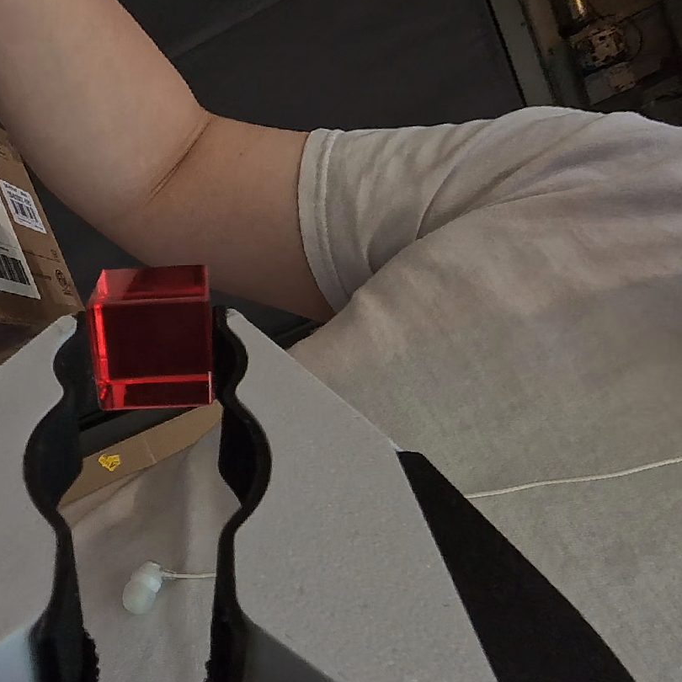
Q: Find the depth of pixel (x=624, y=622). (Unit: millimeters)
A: About 238 mm.
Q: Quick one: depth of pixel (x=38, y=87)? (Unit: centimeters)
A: About 35 cm.
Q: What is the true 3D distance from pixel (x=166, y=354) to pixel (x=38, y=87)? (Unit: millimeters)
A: About 293 mm.
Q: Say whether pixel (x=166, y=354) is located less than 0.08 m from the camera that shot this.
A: No.
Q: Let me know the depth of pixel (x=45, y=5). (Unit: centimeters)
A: About 33 cm.
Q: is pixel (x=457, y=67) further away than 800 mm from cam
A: Yes.
